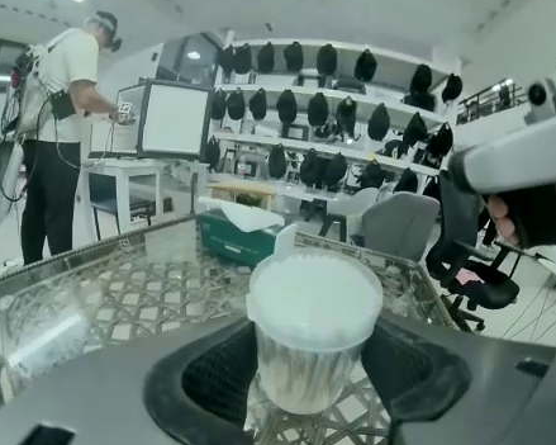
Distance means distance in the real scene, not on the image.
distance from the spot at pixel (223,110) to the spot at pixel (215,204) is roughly 1.464 m
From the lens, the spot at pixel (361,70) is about 1.065 m away.
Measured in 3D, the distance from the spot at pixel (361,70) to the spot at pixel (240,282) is 1.544 m.
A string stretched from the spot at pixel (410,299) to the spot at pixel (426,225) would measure 0.782 m.
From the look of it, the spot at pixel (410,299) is 0.294 m from the camera.
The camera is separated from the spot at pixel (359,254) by 0.441 m.
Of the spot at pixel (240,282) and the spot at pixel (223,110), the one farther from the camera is the spot at pixel (223,110).
